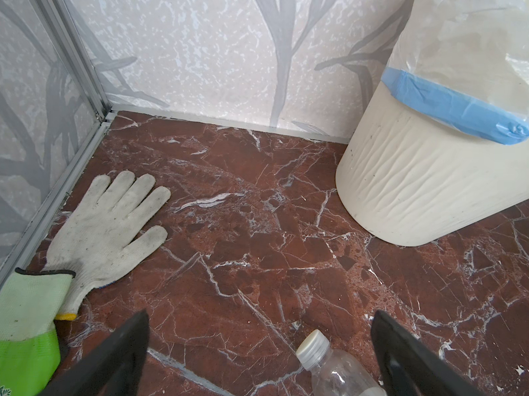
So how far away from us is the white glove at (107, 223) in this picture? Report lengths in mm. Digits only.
336
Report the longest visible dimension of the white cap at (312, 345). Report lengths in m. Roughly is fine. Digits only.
0.04
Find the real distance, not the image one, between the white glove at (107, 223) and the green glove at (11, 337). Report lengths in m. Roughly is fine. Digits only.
0.15
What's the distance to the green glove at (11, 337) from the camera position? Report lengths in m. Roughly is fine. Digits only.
0.25
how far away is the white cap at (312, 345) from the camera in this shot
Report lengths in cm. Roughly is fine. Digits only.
26
